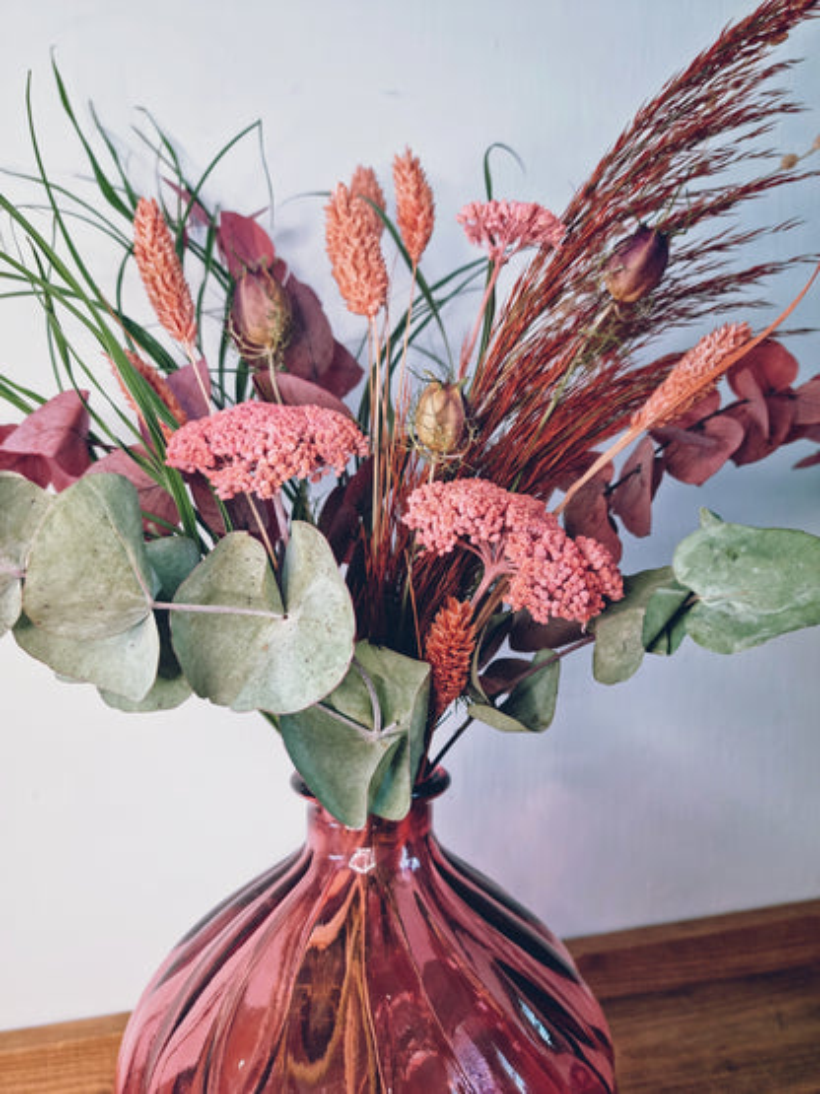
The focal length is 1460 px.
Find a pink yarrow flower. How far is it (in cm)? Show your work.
Location: (517, 548)
Edges: (412, 491), (619, 598)
Span in the image = √((619 − 412)² + (598 − 491)²) = 233 px
Actual span ≈ 6.7 cm
Distance from the camera = focal length × actual span ÷ span in the image = 1460 × 6.7 ÷ 233 = 42.0 cm
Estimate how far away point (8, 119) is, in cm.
55.4
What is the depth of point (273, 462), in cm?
40.7
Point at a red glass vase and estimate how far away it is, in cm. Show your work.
Location: (369, 982)
Edges: (148, 986), (578, 974)
Span in the image = √((578 − 148)² + (986 − 974)²) = 430 px
Actual span ≈ 13.8 cm
Distance from the camera = focal length × actual span ÷ span in the image = 1460 × 13.8 ÷ 430 = 46.9 cm
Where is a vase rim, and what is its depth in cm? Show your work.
Location: (418, 789)
Edges: (292, 787), (448, 785)
Span in the image = √((448 − 292)² + (787 − 785)²) = 156 px
Actual span ≈ 5.1 cm
Distance from the camera = focal length × actual span ÷ span in the image = 1460 × 5.1 ÷ 156 = 47.7 cm
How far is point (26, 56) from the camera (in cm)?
55.1
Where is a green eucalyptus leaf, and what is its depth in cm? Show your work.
Location: (265, 623)
Edges: (184, 671), (341, 578)
Span in the image = √((341 − 184)² + (671 − 578)²) = 182 px
Actual span ≈ 5.3 cm
Distance from the camera = focal length × actual span ÷ span in the image = 1460 × 5.3 ÷ 182 = 42.5 cm
